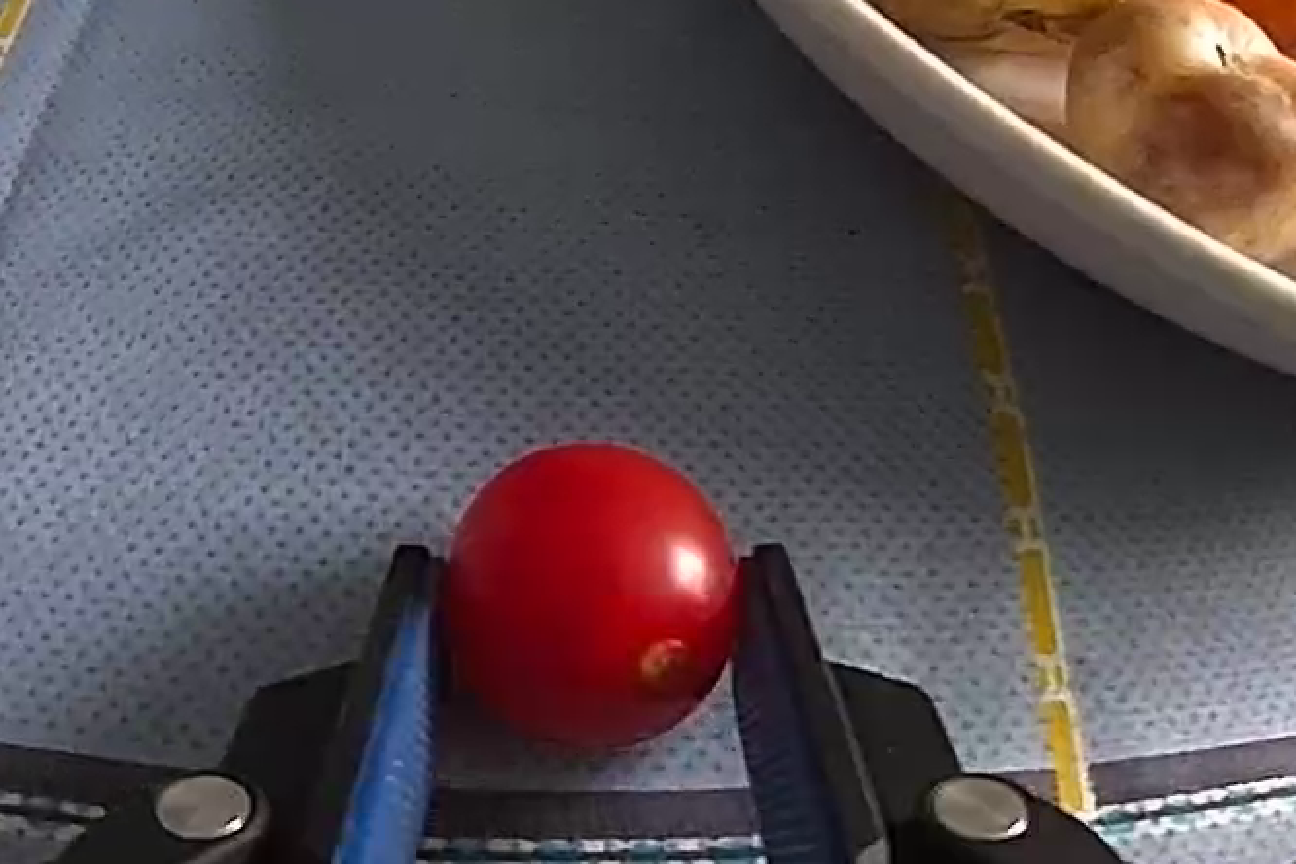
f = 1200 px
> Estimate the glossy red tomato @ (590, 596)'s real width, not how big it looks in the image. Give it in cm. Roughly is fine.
3 cm.
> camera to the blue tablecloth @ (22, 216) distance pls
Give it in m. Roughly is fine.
0.16 m.
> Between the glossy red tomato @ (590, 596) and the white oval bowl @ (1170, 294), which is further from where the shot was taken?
The white oval bowl.
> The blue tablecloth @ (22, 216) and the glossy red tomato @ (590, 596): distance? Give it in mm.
107 mm.
